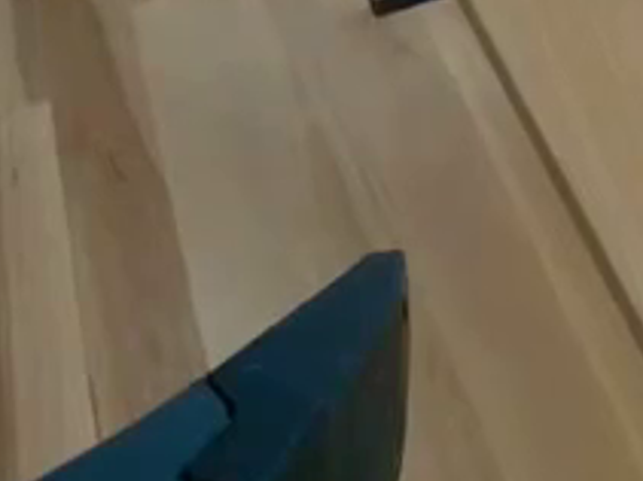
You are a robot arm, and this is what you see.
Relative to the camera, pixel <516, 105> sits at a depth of 10 inches.
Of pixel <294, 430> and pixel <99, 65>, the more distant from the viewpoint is pixel <99, 65>.
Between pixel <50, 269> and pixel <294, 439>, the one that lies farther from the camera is pixel <50, 269>.
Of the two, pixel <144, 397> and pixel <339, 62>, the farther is pixel <339, 62>.
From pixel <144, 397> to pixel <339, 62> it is 7 inches.
